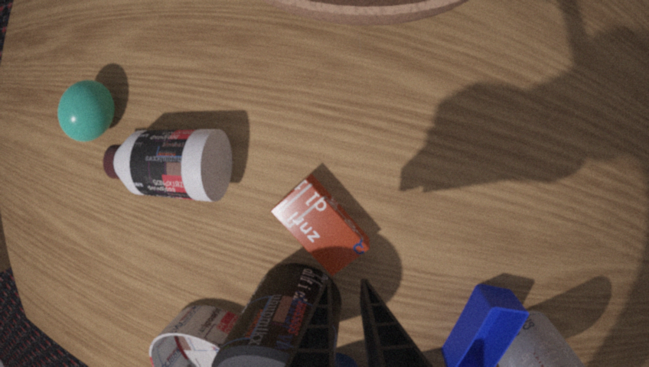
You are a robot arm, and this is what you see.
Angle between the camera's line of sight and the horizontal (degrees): 76 degrees
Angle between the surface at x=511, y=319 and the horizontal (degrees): 90 degrees
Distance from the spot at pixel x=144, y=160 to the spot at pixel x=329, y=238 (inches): 5.7 inches
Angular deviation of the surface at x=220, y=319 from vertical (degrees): 2 degrees
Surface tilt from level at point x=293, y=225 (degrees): 0 degrees
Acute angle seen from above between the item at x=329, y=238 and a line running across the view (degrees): 48 degrees
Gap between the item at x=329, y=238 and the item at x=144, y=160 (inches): 1.5 inches
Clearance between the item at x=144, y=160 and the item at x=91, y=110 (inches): 0.8 inches
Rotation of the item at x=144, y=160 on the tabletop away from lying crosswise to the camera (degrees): 2 degrees
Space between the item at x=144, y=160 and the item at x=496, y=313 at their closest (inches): 8.8 inches
